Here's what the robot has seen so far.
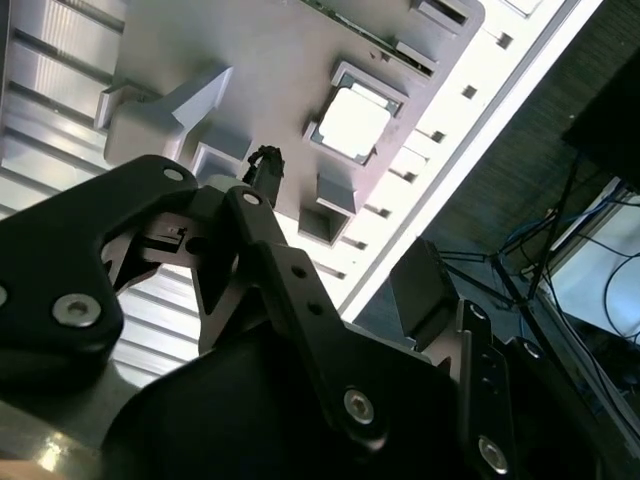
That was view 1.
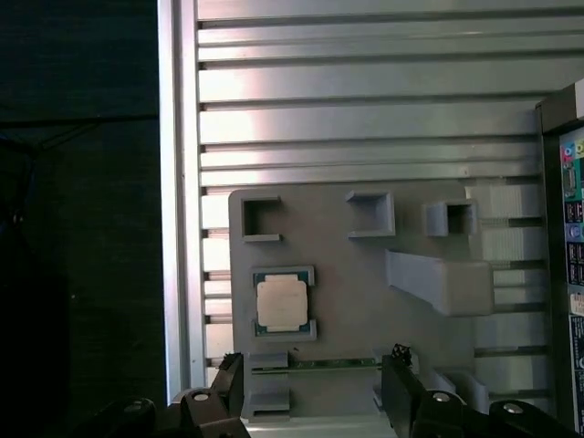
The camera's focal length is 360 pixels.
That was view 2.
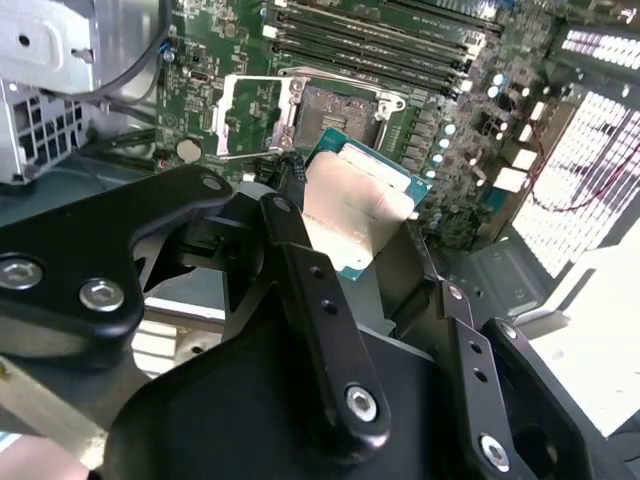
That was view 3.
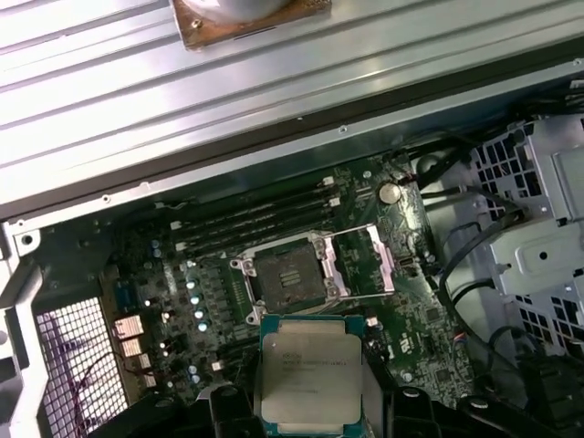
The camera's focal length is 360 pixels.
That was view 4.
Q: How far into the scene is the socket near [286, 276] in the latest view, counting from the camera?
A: Around 0.345 m.
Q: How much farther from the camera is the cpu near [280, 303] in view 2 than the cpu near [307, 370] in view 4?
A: 0.160 m.
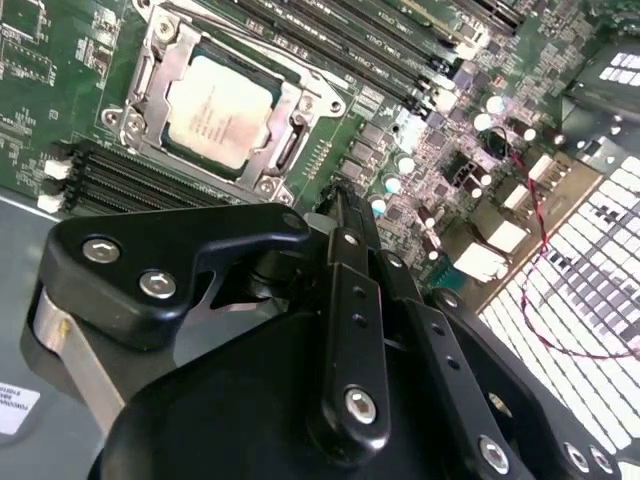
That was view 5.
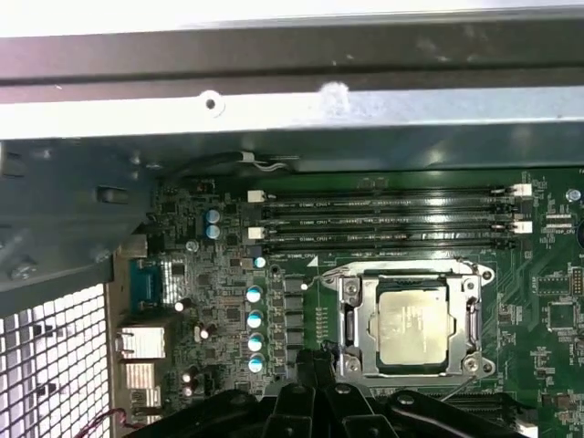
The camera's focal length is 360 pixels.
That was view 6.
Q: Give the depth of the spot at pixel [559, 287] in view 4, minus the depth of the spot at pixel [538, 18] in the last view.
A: 0.217 m.
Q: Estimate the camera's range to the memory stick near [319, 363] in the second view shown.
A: Around 0.315 m.
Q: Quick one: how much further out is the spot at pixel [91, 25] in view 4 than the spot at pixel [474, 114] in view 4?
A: Around 0.086 m.
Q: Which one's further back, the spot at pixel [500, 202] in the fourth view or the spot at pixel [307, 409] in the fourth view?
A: The spot at pixel [500, 202] in the fourth view.
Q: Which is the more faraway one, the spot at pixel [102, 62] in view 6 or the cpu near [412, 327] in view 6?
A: The cpu near [412, 327] in view 6.
